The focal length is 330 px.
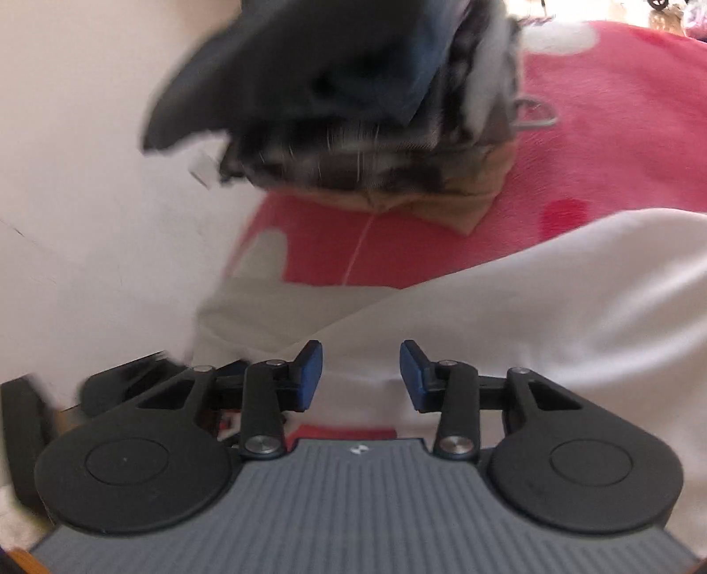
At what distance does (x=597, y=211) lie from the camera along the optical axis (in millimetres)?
163

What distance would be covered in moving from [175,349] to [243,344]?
0.877 metres

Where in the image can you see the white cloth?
[531,309]

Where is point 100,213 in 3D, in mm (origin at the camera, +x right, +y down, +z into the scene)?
(-714, -189, 677)

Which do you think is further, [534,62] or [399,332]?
[534,62]

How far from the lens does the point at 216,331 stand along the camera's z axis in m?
0.286

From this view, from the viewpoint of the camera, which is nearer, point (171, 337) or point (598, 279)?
point (598, 279)

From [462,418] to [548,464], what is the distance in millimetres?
23

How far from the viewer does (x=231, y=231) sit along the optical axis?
1044 millimetres

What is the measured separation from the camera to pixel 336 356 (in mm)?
194

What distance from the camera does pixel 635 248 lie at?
0.455ft

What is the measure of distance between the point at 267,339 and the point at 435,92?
0.680 feet

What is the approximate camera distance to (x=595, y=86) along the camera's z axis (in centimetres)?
19.3

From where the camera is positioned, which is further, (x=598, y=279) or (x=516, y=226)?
(x=516, y=226)

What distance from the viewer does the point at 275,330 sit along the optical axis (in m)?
0.248

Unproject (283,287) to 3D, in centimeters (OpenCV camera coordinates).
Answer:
(-6.4, 0.4, 26.5)

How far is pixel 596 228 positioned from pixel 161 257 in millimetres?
1026

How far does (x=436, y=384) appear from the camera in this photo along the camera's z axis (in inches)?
3.65
